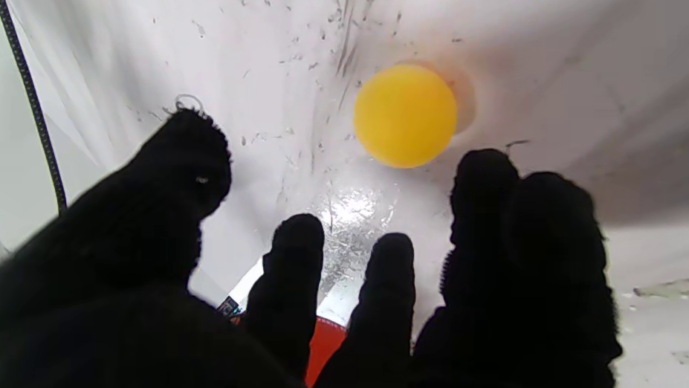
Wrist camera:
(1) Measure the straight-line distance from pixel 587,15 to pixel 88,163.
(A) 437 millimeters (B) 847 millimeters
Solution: B
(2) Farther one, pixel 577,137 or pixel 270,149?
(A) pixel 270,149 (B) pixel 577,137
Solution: A
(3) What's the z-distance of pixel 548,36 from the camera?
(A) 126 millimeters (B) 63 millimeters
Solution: A
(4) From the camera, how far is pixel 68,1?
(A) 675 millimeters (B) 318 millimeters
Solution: B
